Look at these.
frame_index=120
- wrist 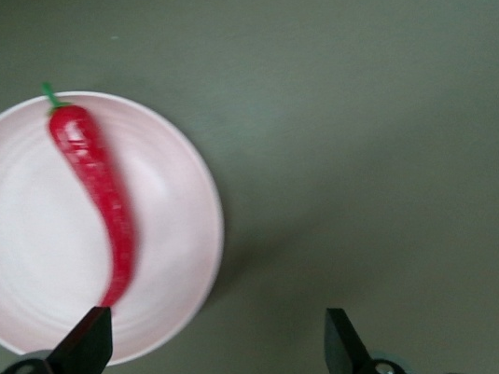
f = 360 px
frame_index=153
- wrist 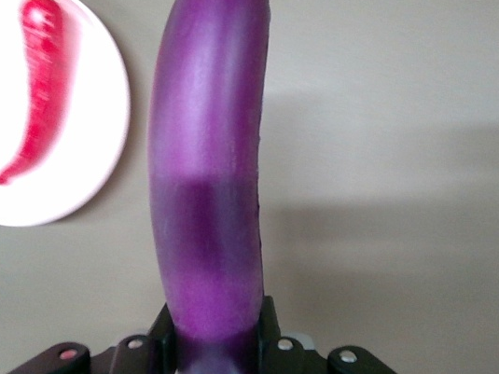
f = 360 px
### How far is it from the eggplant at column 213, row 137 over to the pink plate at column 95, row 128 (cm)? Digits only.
24.2

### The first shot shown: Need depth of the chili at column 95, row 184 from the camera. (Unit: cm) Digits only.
24.4

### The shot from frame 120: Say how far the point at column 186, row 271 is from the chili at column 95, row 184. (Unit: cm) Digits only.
9.2

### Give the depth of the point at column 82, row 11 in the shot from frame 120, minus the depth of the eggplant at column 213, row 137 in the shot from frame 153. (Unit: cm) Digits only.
18.0

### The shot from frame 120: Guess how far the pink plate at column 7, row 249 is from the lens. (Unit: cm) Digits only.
26.6

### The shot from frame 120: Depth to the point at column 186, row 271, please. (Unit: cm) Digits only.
27.1

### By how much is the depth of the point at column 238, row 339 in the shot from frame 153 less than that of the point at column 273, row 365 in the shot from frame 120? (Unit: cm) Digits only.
17.3

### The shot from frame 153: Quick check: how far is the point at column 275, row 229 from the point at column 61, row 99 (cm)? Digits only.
20.7

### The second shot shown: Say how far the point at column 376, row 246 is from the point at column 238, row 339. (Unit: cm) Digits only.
20.1

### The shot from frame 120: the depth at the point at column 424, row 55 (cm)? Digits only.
28.2

